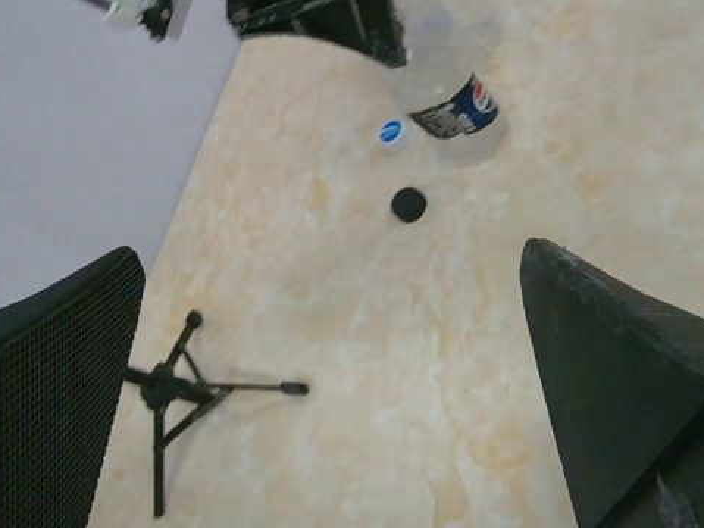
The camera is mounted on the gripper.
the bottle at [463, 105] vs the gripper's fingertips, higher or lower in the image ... higher
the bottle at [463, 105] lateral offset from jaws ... right by 9.5 cm
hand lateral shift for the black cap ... right by 6.3 cm
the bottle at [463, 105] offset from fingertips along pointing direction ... 25.9 cm
